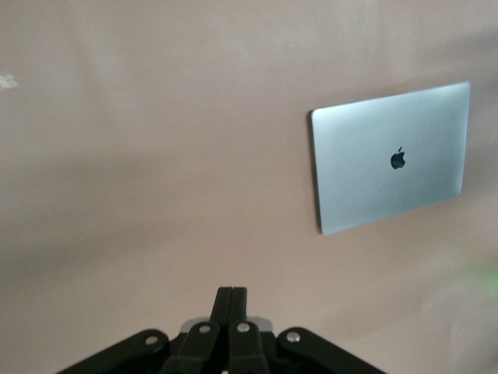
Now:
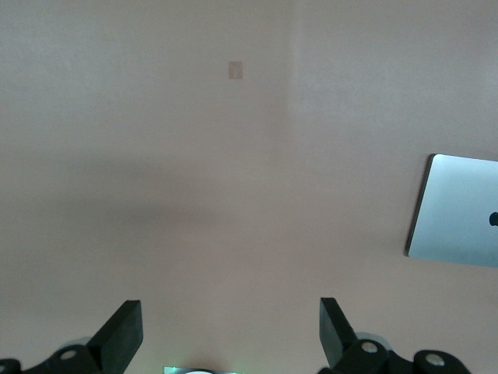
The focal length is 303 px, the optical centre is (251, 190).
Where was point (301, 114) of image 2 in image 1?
[128, 111]
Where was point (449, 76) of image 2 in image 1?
[298, 11]
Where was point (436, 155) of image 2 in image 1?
[314, 111]
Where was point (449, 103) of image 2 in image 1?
[308, 44]
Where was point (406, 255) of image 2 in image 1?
[320, 232]
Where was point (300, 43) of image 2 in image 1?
[83, 11]
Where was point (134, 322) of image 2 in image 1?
on the gripper
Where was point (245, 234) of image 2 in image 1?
[122, 286]
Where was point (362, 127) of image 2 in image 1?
[216, 104]
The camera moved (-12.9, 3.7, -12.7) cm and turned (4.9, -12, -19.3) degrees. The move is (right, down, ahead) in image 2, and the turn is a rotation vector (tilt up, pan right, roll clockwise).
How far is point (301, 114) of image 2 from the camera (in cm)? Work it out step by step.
In image 1: (128, 111)
Lens distortion: small
With the camera's turn undone = (128, 111) rotated by (-4.9, 12, 19.3) degrees = (224, 118)
Shift in x = 224 − 301 = -77 px
Pixels from centre = 224 − 251 = -27 px
Depth = (focal length × move right − pixels from centre × move ahead) ÷ shift = (303 × (-12.9) − (-27) × (-12.7)) ÷ (-77) = (-3908.7 − 342.9) ÷ (-77) = -4251.6 ÷ (-77) = 55.2 cm
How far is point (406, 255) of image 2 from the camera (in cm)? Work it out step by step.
In image 1: (320, 232)
Lens distortion: small
With the camera's turn undone = (320, 232) rotated by (-4.9, 12, 19.3) degrees = (367, 296)
Shift in y = 296 − 255 = 41 px
Pixels from centre = 296 − 190 = 106 px
Depth = (focal length × move down − pixels from centre × move ahead) ÷ shift = (303 × 3.7 − 106 × (-12.7)) ÷ 41 = (1121.1 − (-1346.2)) ÷ 41 = 2467.3 ÷ 41 = 60.2 cm
